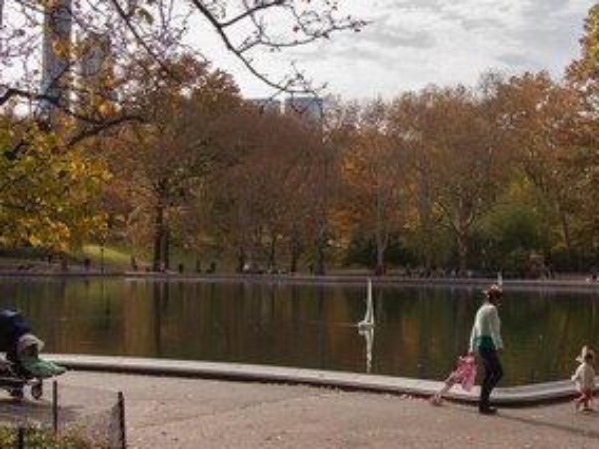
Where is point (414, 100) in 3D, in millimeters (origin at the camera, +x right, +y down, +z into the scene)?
(7347, -7950, 71117)

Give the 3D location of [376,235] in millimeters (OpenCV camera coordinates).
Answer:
(5063, 695, 73190)

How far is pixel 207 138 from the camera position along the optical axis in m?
68.2

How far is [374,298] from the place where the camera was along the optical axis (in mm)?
55156

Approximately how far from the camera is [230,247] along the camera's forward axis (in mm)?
72687

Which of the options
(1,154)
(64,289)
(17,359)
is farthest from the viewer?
(64,289)

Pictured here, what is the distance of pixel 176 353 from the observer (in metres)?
28.8

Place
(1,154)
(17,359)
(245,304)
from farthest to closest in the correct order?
(245,304) > (17,359) > (1,154)

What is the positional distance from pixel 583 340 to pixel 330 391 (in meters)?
16.8

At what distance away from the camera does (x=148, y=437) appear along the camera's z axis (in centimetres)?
1310

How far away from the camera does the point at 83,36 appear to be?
11.0 meters

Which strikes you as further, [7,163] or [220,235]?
[220,235]

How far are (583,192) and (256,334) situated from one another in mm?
38041

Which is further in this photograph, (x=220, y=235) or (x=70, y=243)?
(x=220, y=235)

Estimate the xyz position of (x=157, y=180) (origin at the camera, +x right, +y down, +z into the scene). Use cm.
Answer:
(-838, -262, 6778)

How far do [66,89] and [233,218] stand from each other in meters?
59.6

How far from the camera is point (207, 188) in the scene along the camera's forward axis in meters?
70.3

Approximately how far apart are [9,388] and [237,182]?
5332 centimetres

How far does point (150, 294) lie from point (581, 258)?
30.8 m

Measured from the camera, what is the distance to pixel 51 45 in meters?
11.4

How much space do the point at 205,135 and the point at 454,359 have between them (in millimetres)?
42160

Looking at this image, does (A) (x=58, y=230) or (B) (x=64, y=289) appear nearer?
(A) (x=58, y=230)

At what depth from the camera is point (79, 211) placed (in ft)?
32.7
